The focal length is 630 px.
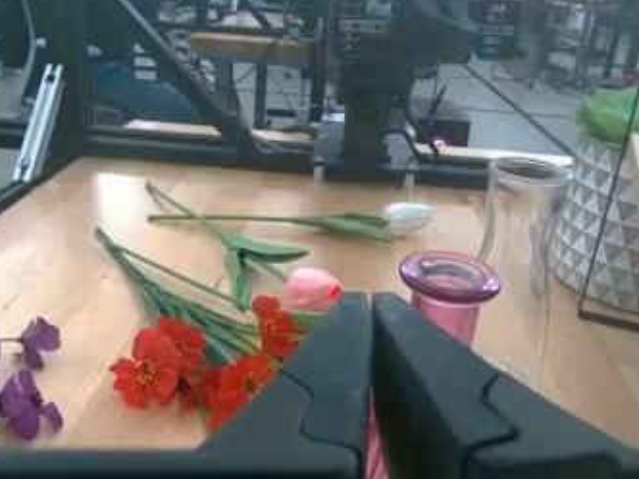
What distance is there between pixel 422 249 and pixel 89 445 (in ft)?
1.140

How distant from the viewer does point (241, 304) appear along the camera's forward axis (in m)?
0.460

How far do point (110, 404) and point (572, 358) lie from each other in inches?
11.96

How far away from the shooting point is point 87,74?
719 mm

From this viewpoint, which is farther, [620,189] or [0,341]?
[620,189]

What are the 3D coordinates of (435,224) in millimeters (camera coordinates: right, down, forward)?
(118, -16, 635)

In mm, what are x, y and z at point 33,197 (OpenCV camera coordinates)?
(-289, -43, 621)

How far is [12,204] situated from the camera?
2.018 ft

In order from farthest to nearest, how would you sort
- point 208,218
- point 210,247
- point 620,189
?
point 208,218 → point 210,247 → point 620,189

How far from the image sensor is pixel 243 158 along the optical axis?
74.7cm

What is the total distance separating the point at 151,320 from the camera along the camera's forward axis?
429 mm

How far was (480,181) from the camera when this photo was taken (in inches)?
29.34

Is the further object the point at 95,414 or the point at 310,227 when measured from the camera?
the point at 310,227

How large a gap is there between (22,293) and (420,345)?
1.445 ft

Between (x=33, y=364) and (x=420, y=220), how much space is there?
35.8 centimetres

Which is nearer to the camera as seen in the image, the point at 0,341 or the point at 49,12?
the point at 0,341

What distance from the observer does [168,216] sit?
60.5 centimetres

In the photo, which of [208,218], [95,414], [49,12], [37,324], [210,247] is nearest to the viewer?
[95,414]

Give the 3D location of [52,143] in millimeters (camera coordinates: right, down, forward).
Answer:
(-309, -112, 712)

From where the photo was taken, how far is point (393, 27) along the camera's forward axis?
546 mm

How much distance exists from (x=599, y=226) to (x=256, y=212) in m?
0.315

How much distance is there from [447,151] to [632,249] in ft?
1.357

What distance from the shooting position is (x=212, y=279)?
1.627ft
